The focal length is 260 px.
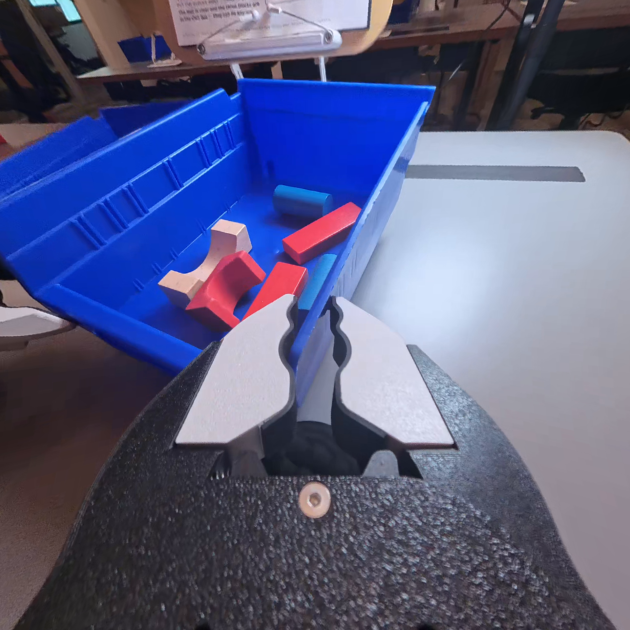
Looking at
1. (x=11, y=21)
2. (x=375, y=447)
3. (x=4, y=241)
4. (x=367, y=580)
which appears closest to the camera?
(x=367, y=580)

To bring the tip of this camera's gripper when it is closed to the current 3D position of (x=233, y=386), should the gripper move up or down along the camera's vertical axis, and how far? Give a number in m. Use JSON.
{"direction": "down", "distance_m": 0.029}

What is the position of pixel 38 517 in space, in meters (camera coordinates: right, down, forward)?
(-0.190, 0.139, 0.182)

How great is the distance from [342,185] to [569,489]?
1.088ft

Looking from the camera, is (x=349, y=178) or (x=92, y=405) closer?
(x=92, y=405)

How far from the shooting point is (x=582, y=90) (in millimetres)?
1399

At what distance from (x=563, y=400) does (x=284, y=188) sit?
309mm

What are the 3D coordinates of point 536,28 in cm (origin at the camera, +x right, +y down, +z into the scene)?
(35.6, -46.1, 42.5)

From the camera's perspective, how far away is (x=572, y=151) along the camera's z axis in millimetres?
418

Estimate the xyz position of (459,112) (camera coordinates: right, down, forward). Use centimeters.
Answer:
(85.6, -119.8, 156.6)

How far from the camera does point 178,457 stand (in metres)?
0.060

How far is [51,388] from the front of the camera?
9.58 inches

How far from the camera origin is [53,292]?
0.592 ft

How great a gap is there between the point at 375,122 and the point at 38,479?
419 mm

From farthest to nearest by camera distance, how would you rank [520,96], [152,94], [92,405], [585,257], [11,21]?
[11,21]
[152,94]
[520,96]
[585,257]
[92,405]

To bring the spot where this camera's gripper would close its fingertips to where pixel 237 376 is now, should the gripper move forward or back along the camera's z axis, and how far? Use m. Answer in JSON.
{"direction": "back", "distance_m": 0.063}

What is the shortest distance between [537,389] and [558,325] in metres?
0.073

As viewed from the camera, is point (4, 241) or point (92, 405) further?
point (92, 405)

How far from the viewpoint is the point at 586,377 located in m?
0.204

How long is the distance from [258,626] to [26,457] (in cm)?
28.5

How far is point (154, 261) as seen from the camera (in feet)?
0.829

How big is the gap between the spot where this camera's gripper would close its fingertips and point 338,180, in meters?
0.233

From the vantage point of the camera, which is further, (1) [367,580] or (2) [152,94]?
(2) [152,94]

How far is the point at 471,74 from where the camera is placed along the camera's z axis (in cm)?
136.0

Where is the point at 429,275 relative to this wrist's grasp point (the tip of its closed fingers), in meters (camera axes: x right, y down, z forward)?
(0.123, -0.034, 0.141)

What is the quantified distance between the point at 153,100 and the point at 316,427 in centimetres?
245.2

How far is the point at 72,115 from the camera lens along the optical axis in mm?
3683
